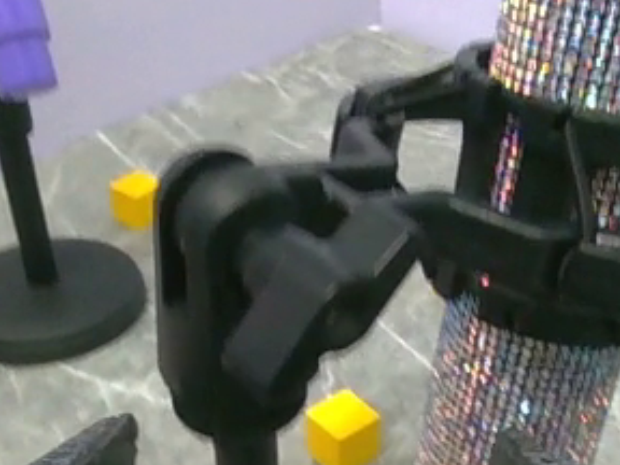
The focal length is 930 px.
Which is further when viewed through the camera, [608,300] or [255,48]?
[255,48]

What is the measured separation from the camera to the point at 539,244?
13.9 cm

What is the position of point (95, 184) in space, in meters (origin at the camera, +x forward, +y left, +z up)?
(0.670, 0.150, 0.033)

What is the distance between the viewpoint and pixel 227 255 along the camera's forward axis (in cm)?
12.0

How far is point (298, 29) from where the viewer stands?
0.894 metres

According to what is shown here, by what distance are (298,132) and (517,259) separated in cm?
60.7

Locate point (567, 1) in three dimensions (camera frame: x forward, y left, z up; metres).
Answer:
(0.151, -0.041, 0.036)

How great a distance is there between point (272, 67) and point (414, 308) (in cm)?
39.1

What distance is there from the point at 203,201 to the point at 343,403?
0.311m

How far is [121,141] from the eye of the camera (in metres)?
0.730

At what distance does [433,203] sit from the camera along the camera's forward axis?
0.473ft

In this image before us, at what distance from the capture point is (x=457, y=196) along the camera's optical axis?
145 millimetres

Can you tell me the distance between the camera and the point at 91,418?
0.454 metres

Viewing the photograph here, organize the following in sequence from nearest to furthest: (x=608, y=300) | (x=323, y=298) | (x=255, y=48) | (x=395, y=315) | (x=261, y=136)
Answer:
(x=323, y=298) < (x=608, y=300) < (x=395, y=315) < (x=261, y=136) < (x=255, y=48)

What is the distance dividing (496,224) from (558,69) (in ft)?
0.100

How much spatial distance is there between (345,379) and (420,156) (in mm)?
269

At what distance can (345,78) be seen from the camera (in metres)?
0.835

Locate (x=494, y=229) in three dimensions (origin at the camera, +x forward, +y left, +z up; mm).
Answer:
(141, -28, 0)

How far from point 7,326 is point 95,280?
2.28 inches

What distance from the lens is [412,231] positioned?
11.4 centimetres

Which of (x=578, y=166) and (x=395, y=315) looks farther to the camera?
(x=395, y=315)

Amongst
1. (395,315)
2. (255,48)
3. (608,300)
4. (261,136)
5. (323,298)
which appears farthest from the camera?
(255,48)
